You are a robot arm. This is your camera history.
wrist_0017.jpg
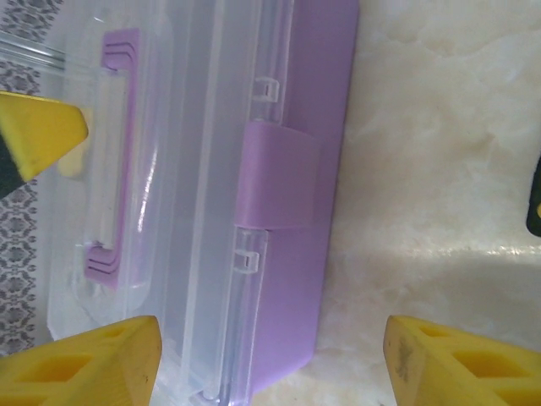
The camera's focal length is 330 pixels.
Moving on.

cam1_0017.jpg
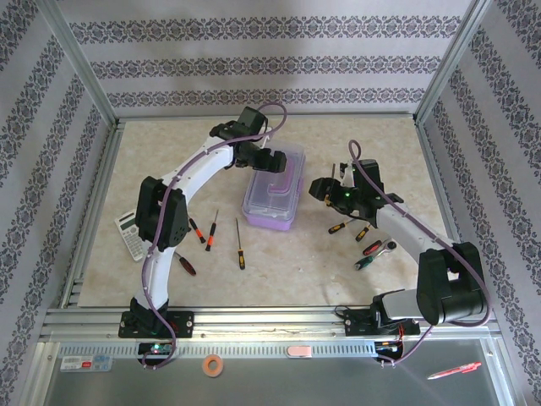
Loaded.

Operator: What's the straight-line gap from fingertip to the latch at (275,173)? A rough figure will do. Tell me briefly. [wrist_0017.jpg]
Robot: 8 cm in a straight line.
